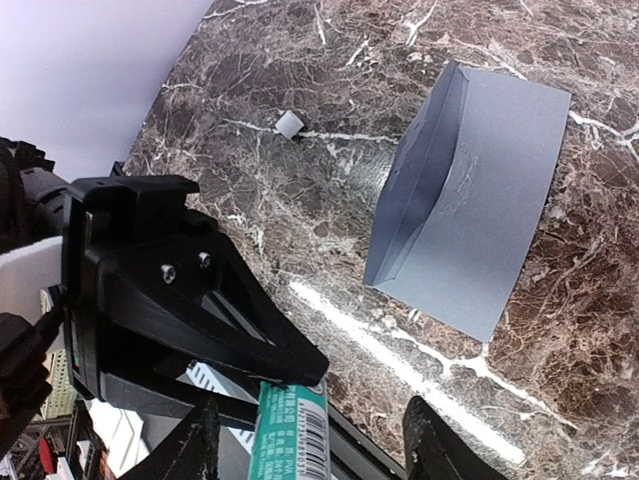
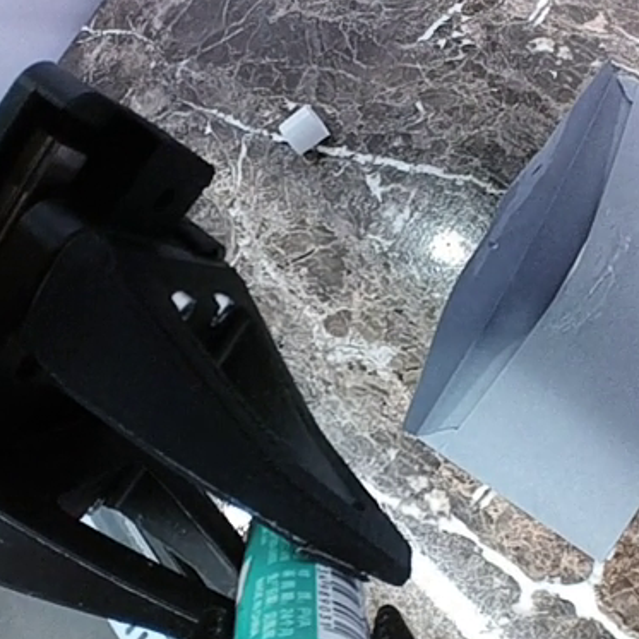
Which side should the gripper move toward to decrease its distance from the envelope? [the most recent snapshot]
right
